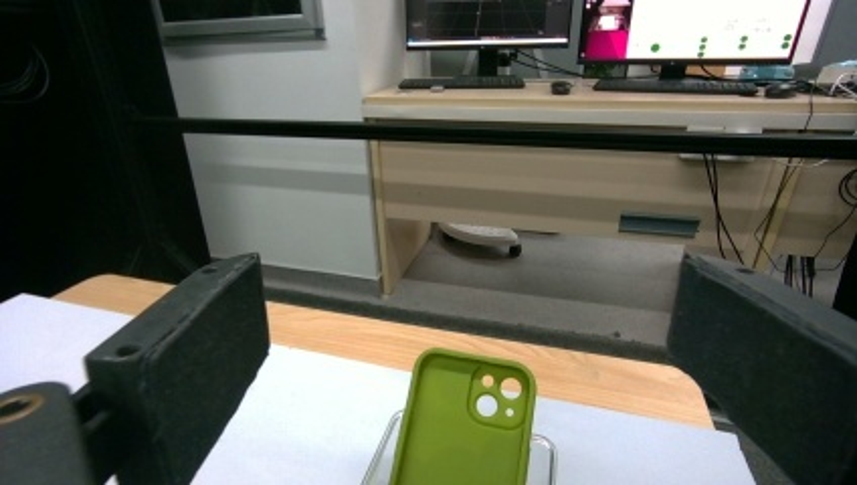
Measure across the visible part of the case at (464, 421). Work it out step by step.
True size: about 7.5 cm
Edges: (403, 414), (529, 430)
Size in the image = sqrt((529 - 403)^2 + (430 - 414)^2) = 127 px
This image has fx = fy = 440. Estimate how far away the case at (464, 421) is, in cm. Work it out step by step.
Depth = focal length * true size / size in the image = 440 * 7.5 / 127 = 26.0 cm
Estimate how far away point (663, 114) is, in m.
1.133
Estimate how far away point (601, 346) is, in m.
1.403
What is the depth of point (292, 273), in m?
1.785
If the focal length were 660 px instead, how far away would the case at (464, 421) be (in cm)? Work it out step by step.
Depth = focal length * true size / size in the image = 660 * 7.5 / 127 = 39.0 cm
